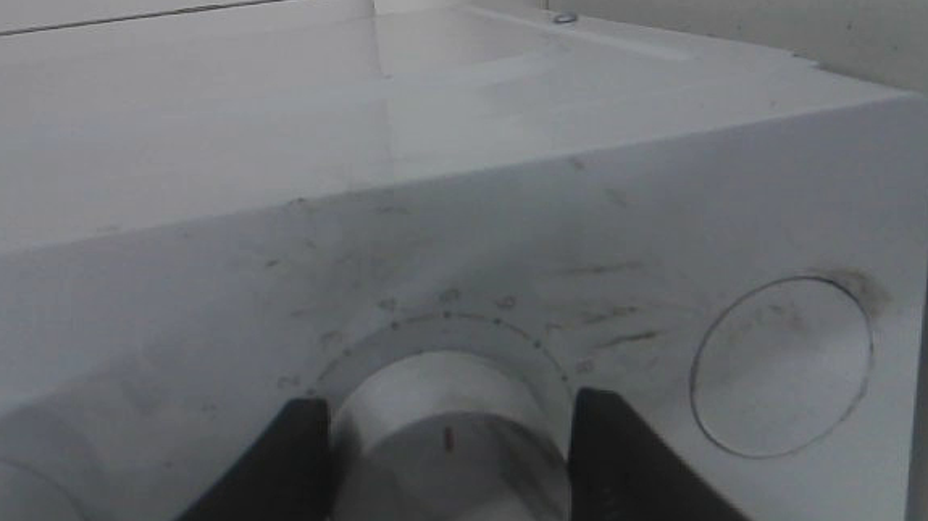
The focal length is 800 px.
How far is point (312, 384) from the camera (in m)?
0.126
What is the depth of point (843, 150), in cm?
13.4
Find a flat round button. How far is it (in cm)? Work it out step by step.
Pixel: (780, 368)
Endpoints: (693, 412), (869, 324)
Span in the image = sqrt((869 - 693)^2 + (412 - 324)^2) = 197 px
Actual span ≈ 3.5 cm
Distance = focal length * actual span / span in the image = 800 * 3.5 / 197 = 14.2 cm
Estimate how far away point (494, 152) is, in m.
0.129
